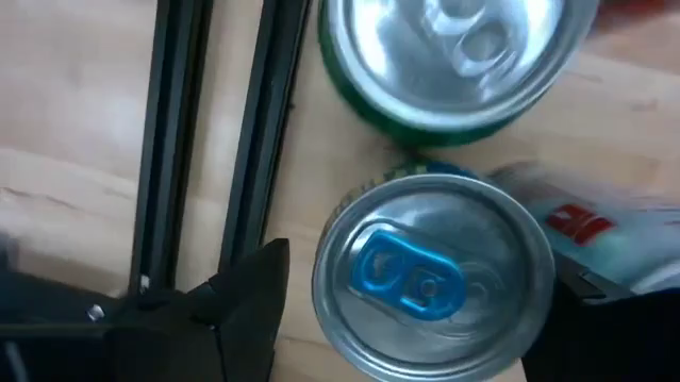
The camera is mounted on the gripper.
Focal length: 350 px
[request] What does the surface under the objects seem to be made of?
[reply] Light-coloured wood
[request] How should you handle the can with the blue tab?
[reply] Grip it gently around its sides so it doesn't dent, and keep it upright.
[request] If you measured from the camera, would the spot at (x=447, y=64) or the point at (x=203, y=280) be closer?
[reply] The spot at (x=447, y=64) is closest.
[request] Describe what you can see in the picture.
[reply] Your black gripper is around a drink can with a blue tab on a light wooden surface, with other cans and two long black rails nearby.
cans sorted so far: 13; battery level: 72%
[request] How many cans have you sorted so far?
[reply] 13 cans
